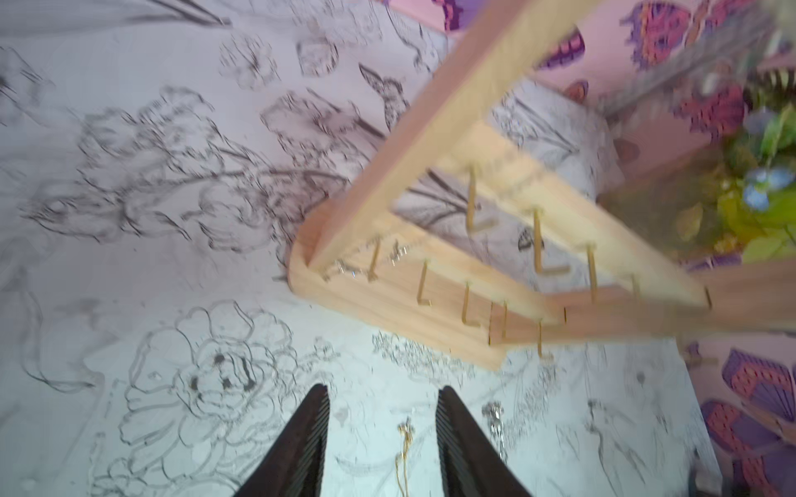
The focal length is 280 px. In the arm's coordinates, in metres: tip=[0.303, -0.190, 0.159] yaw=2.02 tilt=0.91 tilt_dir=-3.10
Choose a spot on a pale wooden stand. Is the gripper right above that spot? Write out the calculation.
Pale wooden stand: at (427, 292)
Going straight down, the gripper lands at: (297, 371)
Error right in the image ≈ 0.120 m
Error up in the image ≈ 0.067 m
Image right, in the arm's axes = (cos(yaw), sin(yaw)) = (cos(2.02), sin(2.02)) = (-0.434, 0.901)
Image up, in the arm's axes = (-sin(yaw), cos(yaw)) = (-0.901, -0.434)
Move = error right · image right + error up · image up = 0.120 · (-0.434, 0.901) + 0.067 · (-0.901, -0.434) = (-0.112, 0.079) m
Target = tip + move = (0.303, -0.190) + (-0.112, 0.079) = (0.191, -0.111) m
Length of the move = √((-0.112)² + 0.079²) = 0.137 m
Lined up (within 0.02 m)? 0.137 ≥ 0.02, so no
